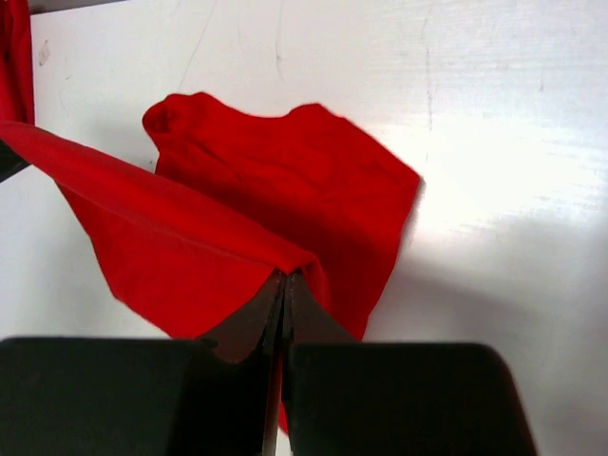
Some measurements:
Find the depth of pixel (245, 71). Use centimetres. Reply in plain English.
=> The depth at pixel (245, 71) is 31.7 centimeters.
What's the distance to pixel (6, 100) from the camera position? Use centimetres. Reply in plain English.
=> Pixel (6, 100) is at a depth of 48.2 centimeters.
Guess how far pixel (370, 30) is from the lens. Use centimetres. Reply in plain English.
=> Looking through the camera, pixel (370, 30) is about 26.1 centimeters away.
